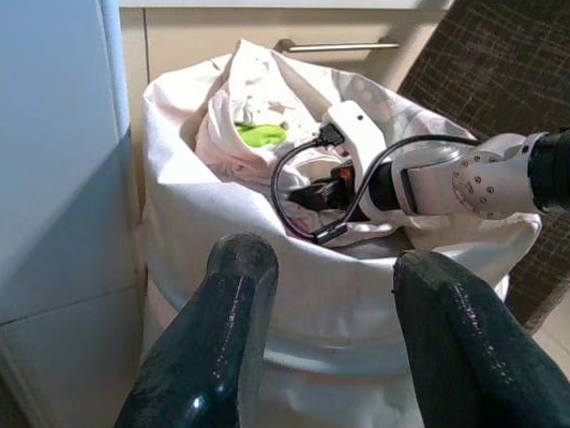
(1) In this photo, does the spot at pixel (89, 327) lie less than 0.2 meters from the point the shot was taken from?
Solution: No
(2) I'd like the distance from the camera to the spot at pixel (133, 265). No need to be exact.
Solution: 0.42 meters
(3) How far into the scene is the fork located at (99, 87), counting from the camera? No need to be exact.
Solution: I can't find the fork in this picture.
